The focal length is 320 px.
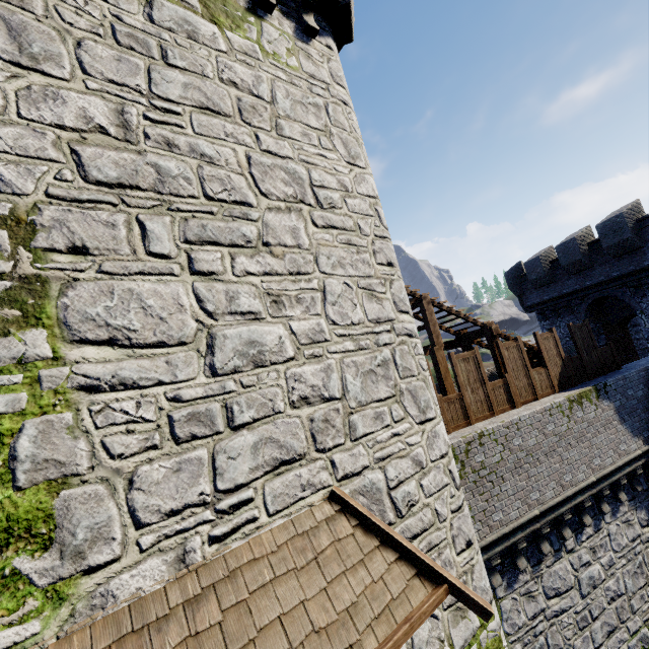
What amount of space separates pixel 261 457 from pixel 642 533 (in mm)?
14584

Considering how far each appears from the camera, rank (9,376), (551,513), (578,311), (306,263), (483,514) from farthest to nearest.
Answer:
1. (578,311)
2. (551,513)
3. (483,514)
4. (306,263)
5. (9,376)

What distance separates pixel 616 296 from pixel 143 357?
21.7m

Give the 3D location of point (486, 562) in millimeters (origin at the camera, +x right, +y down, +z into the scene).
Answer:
(4202, 6177, 8430)

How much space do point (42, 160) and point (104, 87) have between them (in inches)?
51.8

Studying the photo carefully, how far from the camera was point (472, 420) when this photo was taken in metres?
9.67

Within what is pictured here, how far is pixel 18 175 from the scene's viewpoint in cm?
313

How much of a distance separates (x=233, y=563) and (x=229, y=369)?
195cm

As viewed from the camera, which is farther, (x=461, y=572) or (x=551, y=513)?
(x=551, y=513)

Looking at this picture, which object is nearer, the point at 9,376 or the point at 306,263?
the point at 9,376

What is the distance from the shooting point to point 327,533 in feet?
12.4

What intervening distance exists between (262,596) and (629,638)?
44.4 ft

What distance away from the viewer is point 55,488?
270cm

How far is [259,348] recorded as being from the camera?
13.5 feet

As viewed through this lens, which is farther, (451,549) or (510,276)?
(510,276)

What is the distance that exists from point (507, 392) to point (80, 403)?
1119 centimetres

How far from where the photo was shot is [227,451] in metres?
3.56

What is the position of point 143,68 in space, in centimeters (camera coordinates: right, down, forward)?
(-235, -333, 421)

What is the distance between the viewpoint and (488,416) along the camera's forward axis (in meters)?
9.96

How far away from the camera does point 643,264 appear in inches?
586

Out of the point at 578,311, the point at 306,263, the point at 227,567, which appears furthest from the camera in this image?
the point at 578,311

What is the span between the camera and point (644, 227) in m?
14.5

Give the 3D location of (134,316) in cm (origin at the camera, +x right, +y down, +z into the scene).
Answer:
(-198, -8, 338)
